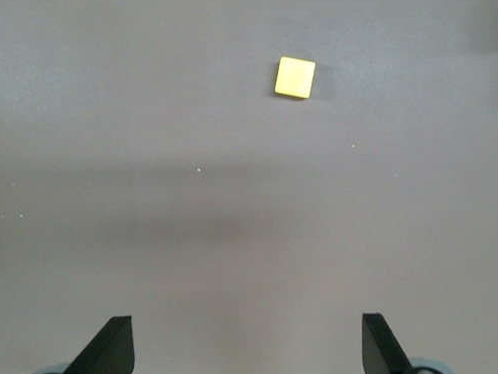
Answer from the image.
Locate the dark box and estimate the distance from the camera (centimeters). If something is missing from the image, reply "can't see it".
can't see it

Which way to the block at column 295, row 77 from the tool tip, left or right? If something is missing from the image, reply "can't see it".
Right.

